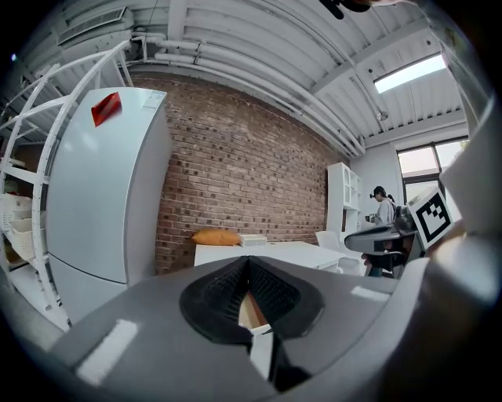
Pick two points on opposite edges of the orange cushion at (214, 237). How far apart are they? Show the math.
Real size ≈ 36.3 cm
Edge pixels: (192, 237), (238, 237)
Apparent size = 238 - 192 = 46 px
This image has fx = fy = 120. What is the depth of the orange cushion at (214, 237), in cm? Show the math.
Distance from the camera = focal length · real size / apparent size = 120 · 36.3 / 46 = 94.7 cm
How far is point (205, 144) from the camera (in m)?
1.054
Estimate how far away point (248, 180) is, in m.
1.229
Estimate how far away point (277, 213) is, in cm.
137.1
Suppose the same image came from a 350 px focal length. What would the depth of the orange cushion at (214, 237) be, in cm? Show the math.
Distance from the camera = focal length · real size / apparent size = 350 · 36.3 / 46 = 276.2 cm
